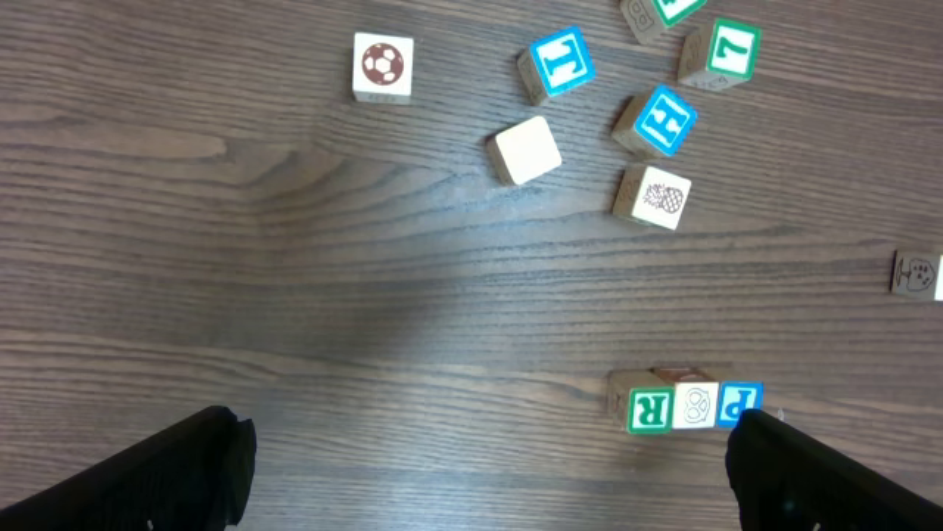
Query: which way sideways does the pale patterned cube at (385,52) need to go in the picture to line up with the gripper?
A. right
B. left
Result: A. right
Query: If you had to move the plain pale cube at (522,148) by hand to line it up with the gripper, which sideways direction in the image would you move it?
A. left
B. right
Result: A. left
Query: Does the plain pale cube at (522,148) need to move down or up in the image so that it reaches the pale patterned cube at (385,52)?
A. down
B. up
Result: B. up
